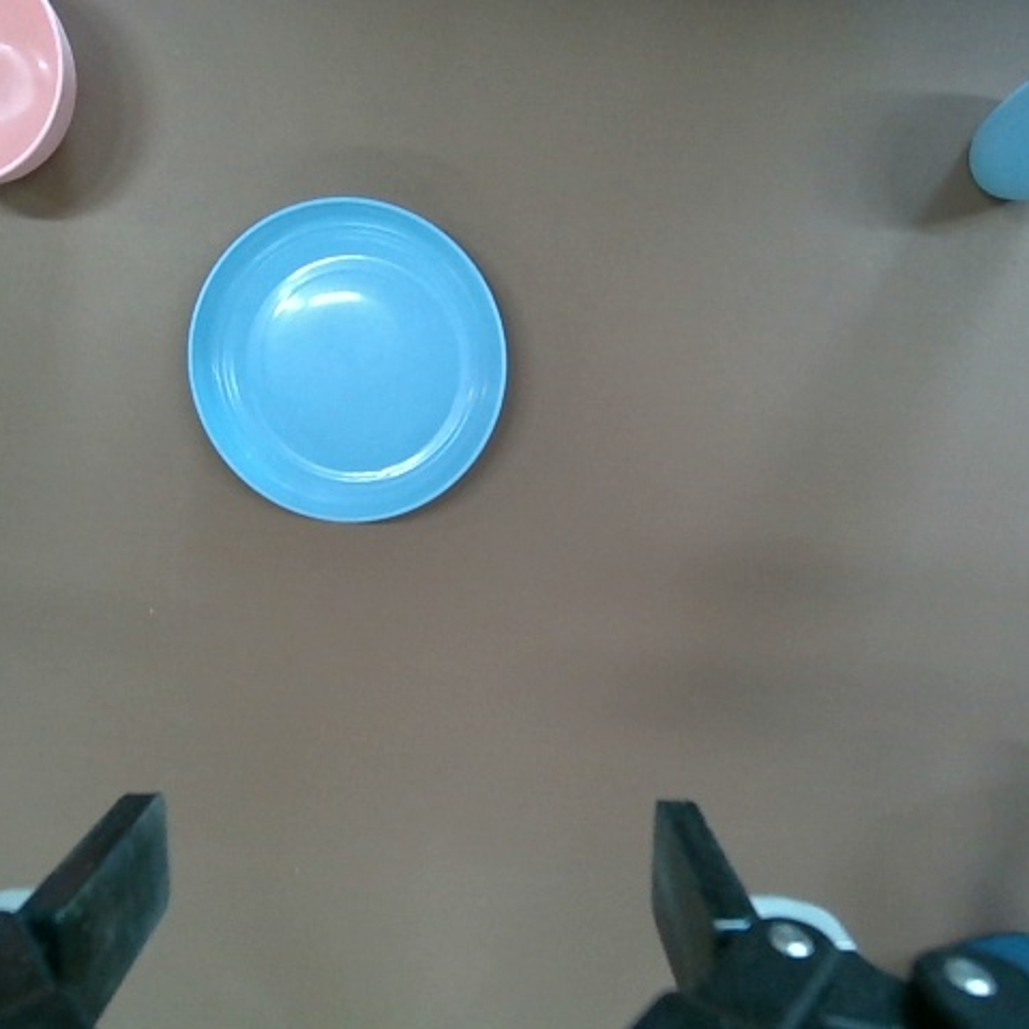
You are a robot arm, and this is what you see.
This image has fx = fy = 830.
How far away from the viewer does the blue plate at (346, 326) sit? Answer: 53.1 cm
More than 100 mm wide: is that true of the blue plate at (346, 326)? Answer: yes
